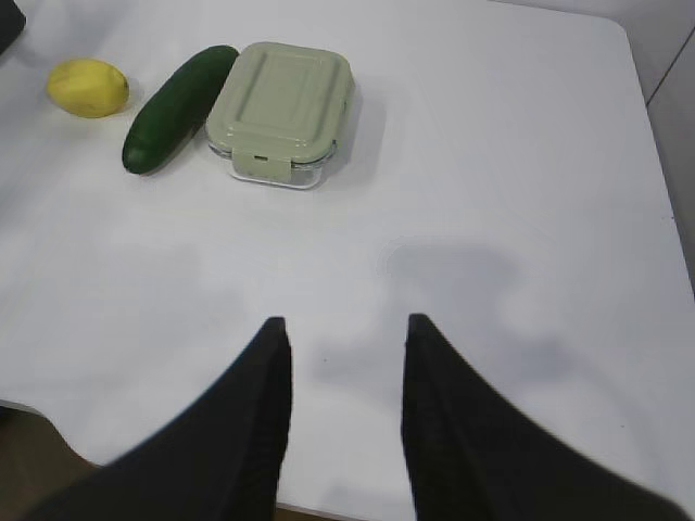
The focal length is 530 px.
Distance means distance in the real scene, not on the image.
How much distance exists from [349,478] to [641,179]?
1.227ft

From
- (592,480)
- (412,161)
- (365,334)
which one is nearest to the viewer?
(592,480)

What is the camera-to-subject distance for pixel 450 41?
59.7 cm

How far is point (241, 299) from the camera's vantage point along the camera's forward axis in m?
0.39

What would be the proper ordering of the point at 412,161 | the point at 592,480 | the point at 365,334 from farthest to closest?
the point at 412,161 > the point at 365,334 > the point at 592,480

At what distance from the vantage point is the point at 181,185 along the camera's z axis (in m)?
0.45

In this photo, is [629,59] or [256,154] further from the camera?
[629,59]

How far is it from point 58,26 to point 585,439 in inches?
24.10

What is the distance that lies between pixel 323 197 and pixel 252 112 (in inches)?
3.49

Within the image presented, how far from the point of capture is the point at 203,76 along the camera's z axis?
475mm

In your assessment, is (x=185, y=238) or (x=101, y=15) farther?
(x=101, y=15)

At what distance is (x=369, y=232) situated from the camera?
0.43 m

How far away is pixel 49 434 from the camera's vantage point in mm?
328

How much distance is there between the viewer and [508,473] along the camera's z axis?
64mm

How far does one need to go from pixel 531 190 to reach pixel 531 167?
2.9 centimetres

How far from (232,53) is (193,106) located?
0.261 ft

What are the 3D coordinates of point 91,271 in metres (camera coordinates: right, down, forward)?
(-0.188, 0.022, 0.390)

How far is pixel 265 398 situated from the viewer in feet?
0.28

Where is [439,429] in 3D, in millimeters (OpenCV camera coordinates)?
(14, 29, 82)

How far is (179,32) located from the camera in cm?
56.8

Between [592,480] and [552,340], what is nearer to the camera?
[592,480]

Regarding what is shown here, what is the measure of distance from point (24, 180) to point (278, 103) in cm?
21.5

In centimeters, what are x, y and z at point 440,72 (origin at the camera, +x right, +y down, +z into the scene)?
(9.5, -17.8, 56.4)
